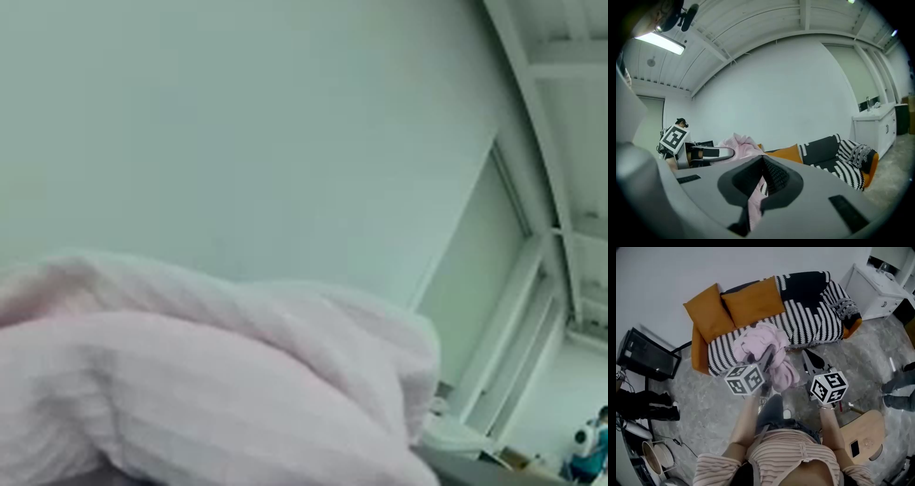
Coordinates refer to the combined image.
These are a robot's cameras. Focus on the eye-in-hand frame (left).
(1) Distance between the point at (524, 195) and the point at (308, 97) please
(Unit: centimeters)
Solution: 227.6
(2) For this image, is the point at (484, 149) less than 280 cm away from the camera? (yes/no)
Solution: yes
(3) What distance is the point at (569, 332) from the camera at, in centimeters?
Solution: 423.6
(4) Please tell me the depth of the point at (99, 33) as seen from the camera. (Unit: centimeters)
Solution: 76.2
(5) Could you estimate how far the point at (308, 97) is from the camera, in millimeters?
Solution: 1170
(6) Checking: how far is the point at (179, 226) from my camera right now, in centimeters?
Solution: 100.9
